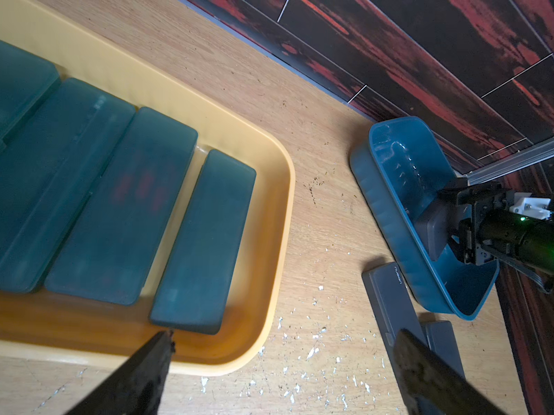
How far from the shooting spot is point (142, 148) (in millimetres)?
257

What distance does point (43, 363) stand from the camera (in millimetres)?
192

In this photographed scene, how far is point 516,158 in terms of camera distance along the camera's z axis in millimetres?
656

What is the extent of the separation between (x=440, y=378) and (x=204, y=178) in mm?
265

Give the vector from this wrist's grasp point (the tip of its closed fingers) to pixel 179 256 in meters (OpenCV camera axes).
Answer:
(-0.100, -0.004, 0.146)

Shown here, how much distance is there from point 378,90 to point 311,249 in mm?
388

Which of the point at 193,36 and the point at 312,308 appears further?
the point at 193,36

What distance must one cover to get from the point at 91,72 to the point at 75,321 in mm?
241

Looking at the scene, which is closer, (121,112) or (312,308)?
(121,112)

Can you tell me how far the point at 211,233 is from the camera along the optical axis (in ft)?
0.867

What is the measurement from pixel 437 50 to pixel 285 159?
39.2cm

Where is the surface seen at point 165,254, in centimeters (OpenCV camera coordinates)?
(-12.2, 4.8, 25.4)

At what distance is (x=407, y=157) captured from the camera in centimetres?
55.6

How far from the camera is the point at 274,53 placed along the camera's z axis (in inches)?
18.66

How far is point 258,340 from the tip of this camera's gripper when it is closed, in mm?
132

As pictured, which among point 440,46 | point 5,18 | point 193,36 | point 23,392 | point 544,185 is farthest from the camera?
point 544,185

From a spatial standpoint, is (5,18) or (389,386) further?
(389,386)

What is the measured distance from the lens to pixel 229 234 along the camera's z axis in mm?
273

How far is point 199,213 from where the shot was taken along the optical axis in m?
0.265

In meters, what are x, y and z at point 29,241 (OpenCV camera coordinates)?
(-0.202, 0.026, 0.189)

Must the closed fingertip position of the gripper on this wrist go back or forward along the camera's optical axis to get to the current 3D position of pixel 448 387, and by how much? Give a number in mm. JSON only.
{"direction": "back", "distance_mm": 30}

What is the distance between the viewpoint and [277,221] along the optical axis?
0.278 meters

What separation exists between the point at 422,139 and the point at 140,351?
615mm

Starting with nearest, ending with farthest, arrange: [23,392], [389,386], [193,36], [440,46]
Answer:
[23,392] < [389,386] < [193,36] < [440,46]

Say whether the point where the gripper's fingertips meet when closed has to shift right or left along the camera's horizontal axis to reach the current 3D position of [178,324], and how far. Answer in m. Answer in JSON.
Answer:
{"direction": "left", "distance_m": 0.094}

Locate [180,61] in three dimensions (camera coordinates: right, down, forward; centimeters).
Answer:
(-14.9, -21.2, 36.3)

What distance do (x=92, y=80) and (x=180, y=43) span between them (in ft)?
0.540
